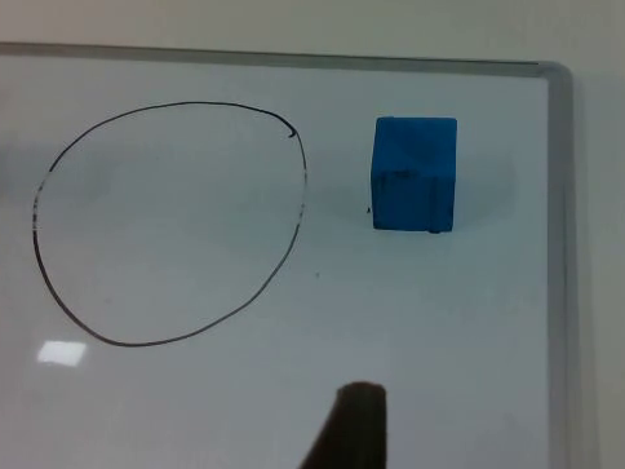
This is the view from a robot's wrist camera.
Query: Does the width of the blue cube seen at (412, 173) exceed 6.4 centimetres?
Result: No.
